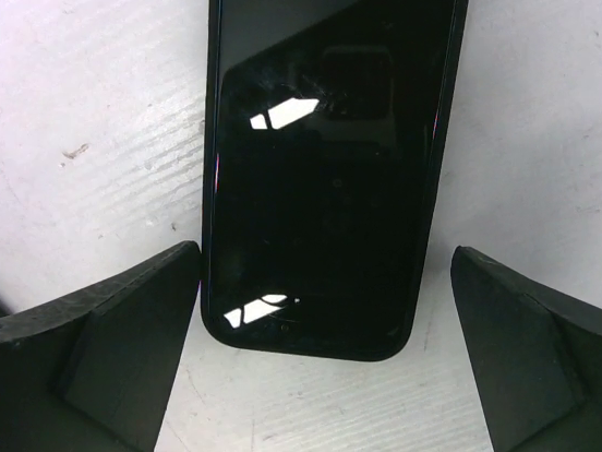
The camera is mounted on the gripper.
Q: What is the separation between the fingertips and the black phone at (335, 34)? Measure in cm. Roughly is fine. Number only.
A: 7
